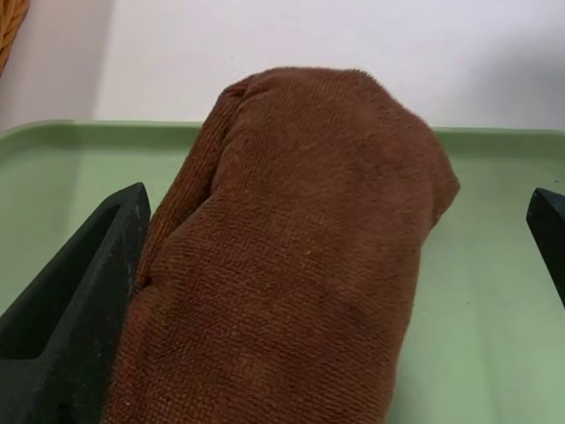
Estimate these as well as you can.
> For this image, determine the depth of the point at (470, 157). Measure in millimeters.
216 mm from the camera.
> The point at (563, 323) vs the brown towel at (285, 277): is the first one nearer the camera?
no
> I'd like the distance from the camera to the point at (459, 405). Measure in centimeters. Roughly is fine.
The point at (459, 405) sits about 17 cm away.
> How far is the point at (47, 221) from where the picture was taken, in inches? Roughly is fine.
Close to 8 in.
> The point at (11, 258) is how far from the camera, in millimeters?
Estimated at 188 mm.
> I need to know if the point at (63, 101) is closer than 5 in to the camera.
no
